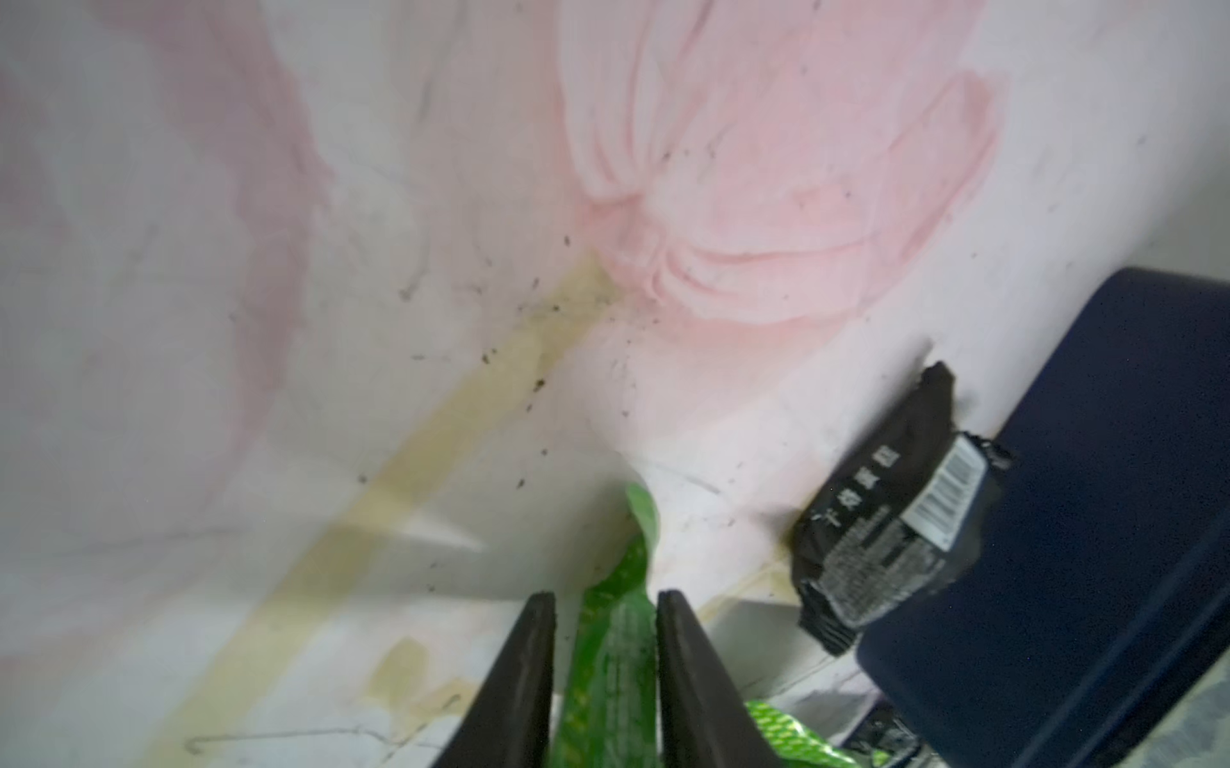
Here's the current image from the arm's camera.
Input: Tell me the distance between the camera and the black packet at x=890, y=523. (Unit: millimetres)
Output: From the viewpoint of this photo, the black packet at x=890, y=523 is 121mm away.
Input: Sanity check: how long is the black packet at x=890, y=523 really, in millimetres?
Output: The longest visible dimension of the black packet at x=890, y=523 is 70mm.
